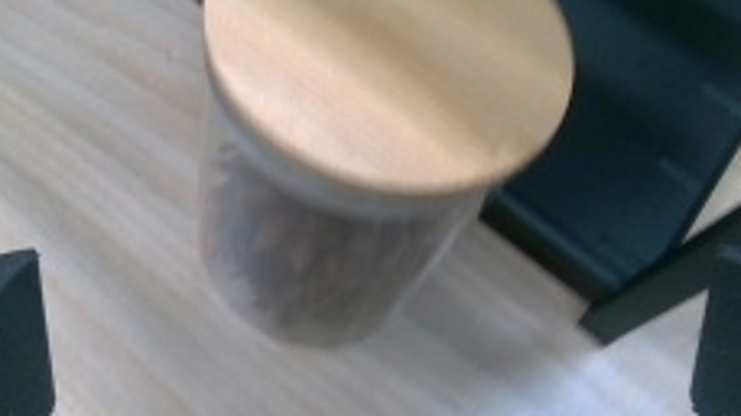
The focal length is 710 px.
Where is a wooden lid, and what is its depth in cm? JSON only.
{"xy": [388, 50], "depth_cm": 12.3}
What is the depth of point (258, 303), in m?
0.172
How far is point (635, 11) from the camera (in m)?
0.244
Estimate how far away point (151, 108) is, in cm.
21.1
